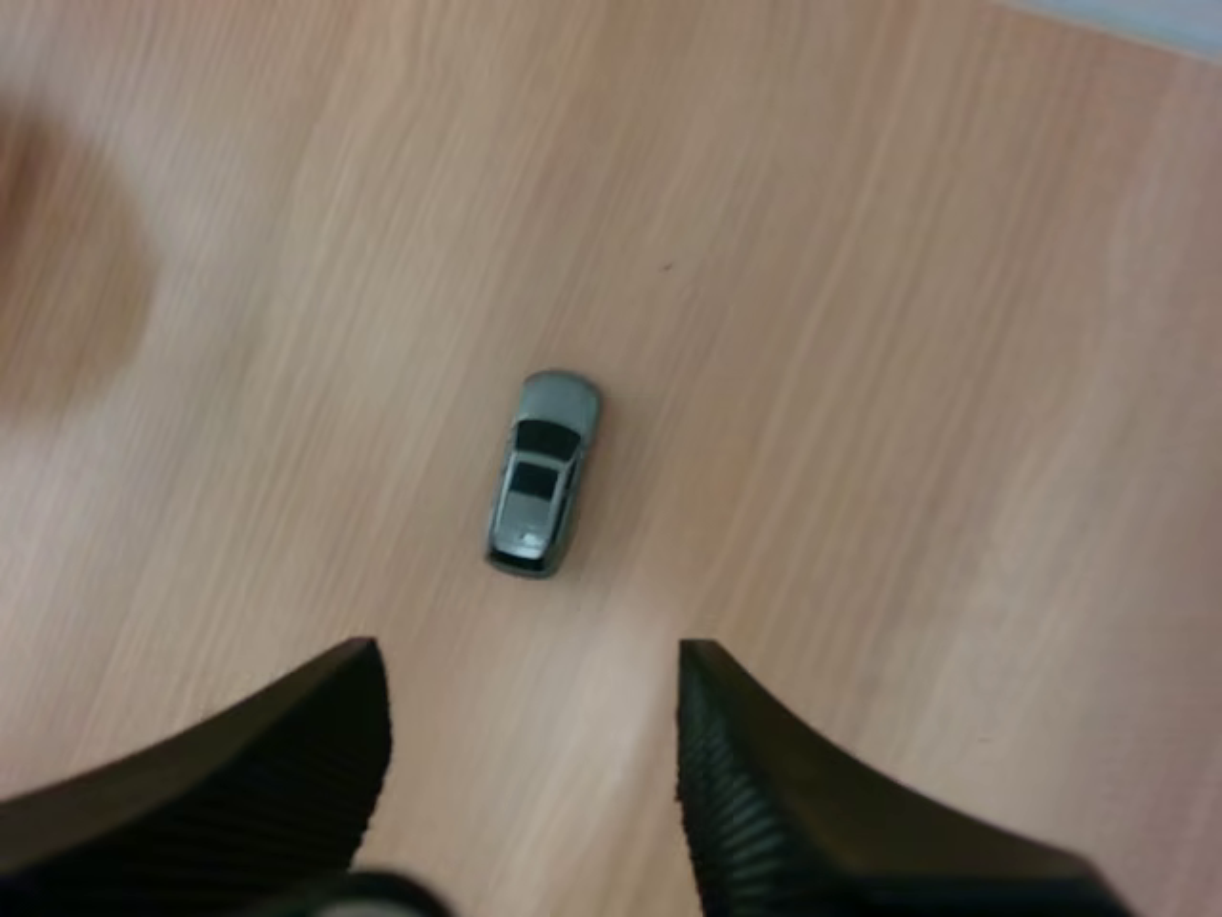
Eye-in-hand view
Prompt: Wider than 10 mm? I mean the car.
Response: yes

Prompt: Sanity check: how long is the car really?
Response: I'd put the car at 67 mm.

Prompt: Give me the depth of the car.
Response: Its depth is about 236 mm.

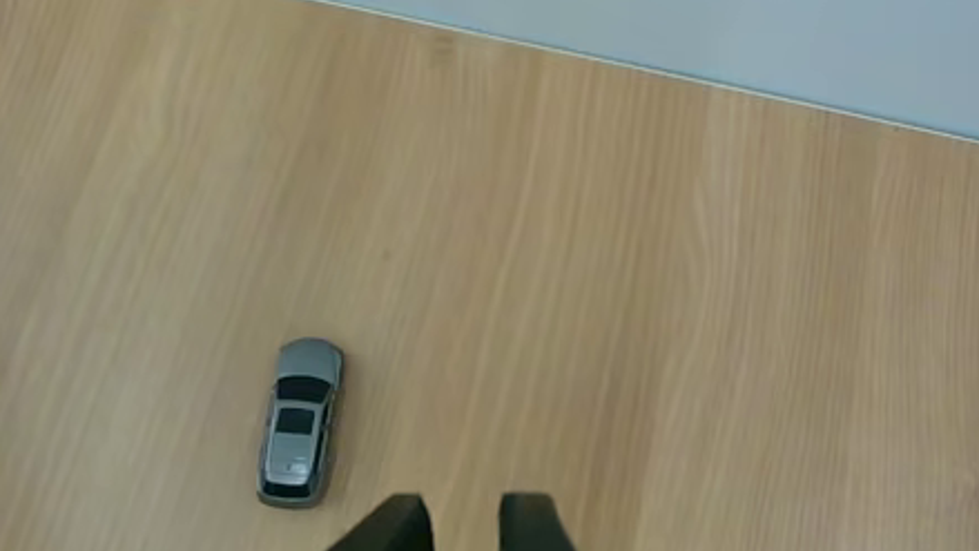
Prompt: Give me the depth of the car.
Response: Its depth is about 331 mm.

